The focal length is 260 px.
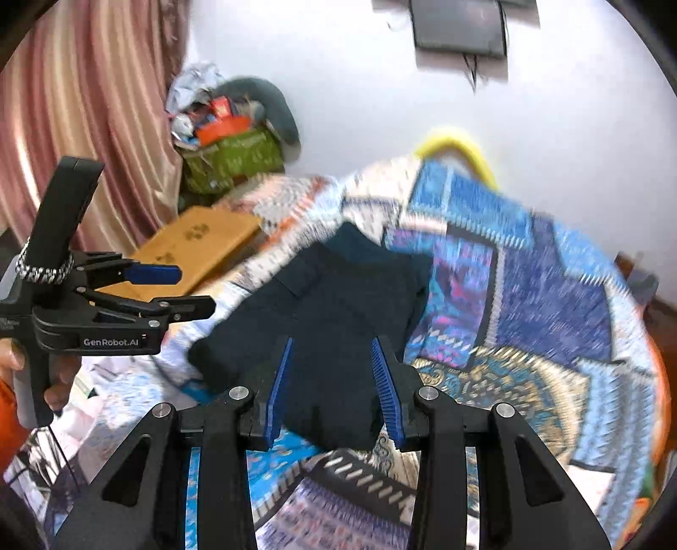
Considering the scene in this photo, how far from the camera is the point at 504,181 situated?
3.444 feet

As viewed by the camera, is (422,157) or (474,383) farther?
(422,157)

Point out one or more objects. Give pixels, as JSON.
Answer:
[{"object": "pink curtain", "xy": [76, 127]}]

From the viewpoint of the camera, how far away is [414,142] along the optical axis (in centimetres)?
115.6

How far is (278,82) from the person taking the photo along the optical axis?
118.1cm

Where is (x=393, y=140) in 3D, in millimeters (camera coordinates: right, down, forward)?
(329, -730, 1198)

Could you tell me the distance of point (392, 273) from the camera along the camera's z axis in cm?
38.4

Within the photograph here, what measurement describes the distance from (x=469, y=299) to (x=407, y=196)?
27.6 cm

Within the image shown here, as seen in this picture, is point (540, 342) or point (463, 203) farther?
point (463, 203)

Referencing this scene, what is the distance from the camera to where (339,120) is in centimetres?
123.9

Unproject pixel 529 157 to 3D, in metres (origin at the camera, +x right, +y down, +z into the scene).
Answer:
(0.967, -0.599, 0.892)

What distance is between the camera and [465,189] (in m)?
0.501

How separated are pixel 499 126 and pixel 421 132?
40.6cm

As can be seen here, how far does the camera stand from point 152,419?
2.30 inches

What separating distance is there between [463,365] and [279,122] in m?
1.479

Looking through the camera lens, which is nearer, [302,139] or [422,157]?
[422,157]

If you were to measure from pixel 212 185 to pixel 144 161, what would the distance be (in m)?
0.470

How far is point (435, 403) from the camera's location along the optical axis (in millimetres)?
70
